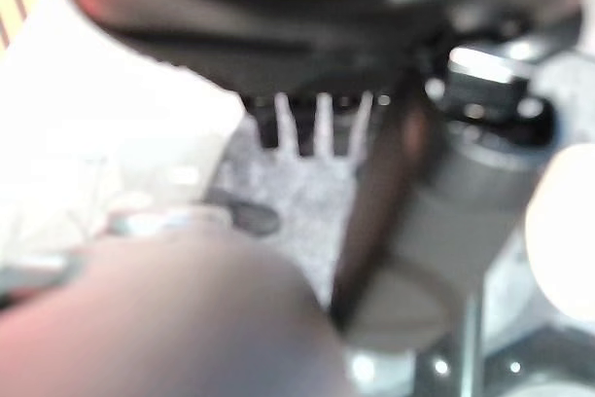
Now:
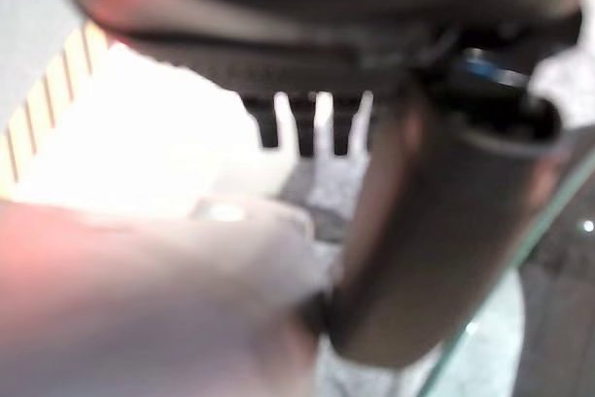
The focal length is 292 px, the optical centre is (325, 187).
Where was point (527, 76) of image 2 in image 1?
on the gripper
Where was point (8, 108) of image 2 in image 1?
out of view
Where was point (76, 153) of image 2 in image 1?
out of view
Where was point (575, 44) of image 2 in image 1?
on the gripper
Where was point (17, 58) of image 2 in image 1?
out of view
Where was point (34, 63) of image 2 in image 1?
out of view
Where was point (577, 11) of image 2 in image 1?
on the gripper
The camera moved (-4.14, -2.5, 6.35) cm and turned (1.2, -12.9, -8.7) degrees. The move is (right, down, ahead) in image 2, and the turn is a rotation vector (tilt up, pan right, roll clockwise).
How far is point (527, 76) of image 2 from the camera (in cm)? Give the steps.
In image 1: it moves with the camera, so can't triangulate
Estimated depth ~ 5.5 cm
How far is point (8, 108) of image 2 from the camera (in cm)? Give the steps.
In image 1: out of view, so can't triangulate
Estimated depth ~ 50.9 cm
